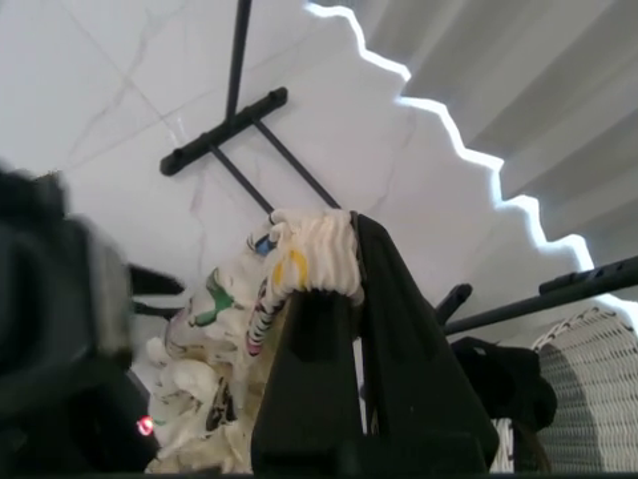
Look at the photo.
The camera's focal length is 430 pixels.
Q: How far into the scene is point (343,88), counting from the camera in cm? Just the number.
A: 125.8
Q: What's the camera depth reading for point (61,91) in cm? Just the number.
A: 102.3
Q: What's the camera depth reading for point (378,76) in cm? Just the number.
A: 130.2
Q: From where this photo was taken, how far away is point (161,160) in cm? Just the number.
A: 103.3
